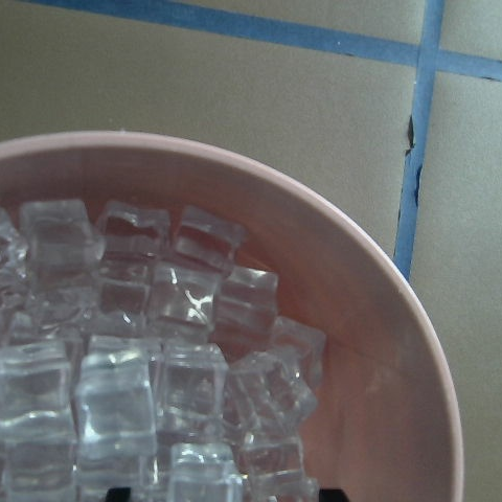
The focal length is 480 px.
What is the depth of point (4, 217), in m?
0.15
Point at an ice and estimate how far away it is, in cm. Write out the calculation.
Position in the image: (180, 309)
Edges: (176, 339), (188, 269)
Span in the image = √((188 − 176)² + (339 − 269)²) = 71 px
Physical span ≈ 2.5 cm
Depth = focal length × physical span / span in the image = 480 × 2.5 / 71 = 16.9 cm
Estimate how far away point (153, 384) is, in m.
0.16
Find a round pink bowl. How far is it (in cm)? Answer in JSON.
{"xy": [383, 431], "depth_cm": 16.5}
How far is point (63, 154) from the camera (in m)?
0.12
